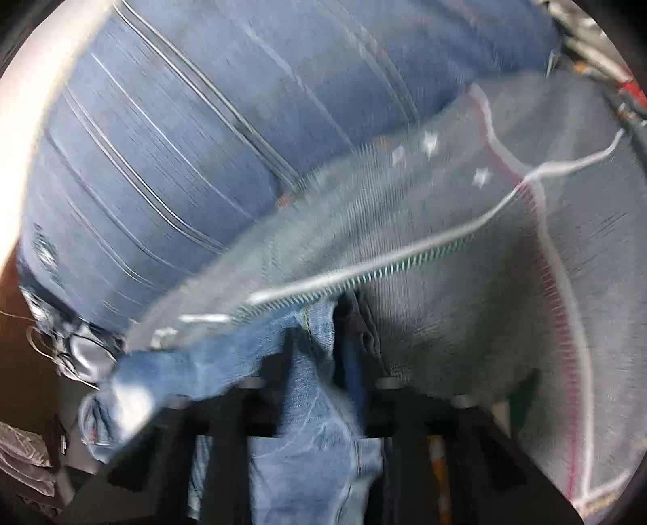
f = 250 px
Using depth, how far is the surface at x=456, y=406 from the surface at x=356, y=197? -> 6.7 in
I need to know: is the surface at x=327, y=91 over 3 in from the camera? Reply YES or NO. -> YES
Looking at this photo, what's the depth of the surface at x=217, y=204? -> 10.8 in
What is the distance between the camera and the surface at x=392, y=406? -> 2.6 in
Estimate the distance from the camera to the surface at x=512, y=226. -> 4.5 in
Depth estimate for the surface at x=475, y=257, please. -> 4.9 in
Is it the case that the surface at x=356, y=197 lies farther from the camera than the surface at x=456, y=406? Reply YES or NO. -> YES
